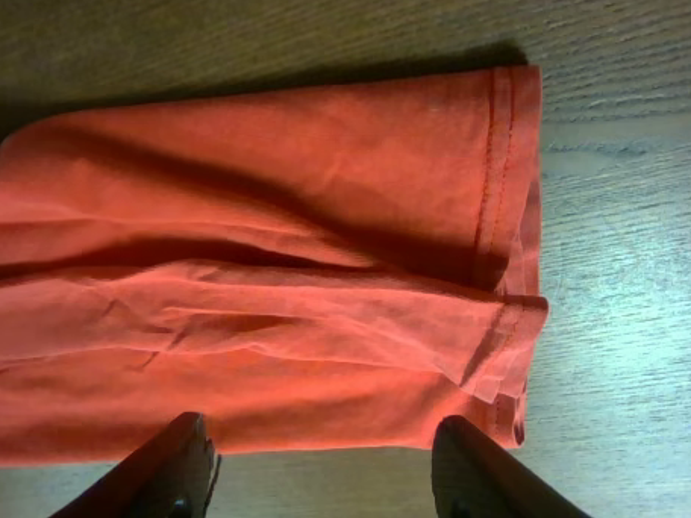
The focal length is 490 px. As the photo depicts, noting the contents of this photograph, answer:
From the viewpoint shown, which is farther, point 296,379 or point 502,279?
point 296,379

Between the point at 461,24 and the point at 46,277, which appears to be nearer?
the point at 461,24

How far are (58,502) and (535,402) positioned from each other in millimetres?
304

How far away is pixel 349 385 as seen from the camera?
241 mm

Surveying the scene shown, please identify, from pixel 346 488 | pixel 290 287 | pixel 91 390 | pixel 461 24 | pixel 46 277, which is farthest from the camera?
pixel 346 488

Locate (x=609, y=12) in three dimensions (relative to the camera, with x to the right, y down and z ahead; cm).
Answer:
(8.6, -8.0, 16.4)

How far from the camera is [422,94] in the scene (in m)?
0.17

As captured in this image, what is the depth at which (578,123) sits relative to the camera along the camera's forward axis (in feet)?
0.59

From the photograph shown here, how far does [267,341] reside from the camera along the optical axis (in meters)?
0.23

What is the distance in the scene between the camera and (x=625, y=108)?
17.8 centimetres

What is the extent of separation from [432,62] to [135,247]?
0.14 meters

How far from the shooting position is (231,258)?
200mm

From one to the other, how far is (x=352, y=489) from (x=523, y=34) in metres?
0.25

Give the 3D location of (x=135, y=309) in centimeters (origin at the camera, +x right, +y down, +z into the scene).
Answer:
(-10.0, 2.4, 23.0)

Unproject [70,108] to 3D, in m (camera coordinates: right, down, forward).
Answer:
(-0.110, -0.060, 0.189)

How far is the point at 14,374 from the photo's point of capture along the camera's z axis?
9.99 inches

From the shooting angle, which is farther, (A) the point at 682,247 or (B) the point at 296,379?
(B) the point at 296,379

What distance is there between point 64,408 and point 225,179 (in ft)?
0.57

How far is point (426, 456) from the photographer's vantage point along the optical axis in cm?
26.7

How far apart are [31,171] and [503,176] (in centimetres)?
17.4

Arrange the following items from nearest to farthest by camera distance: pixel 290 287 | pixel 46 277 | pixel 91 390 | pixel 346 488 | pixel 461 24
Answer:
pixel 461 24 → pixel 290 287 → pixel 46 277 → pixel 91 390 → pixel 346 488

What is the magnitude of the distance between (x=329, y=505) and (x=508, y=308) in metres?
0.18

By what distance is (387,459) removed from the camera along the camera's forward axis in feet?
0.88
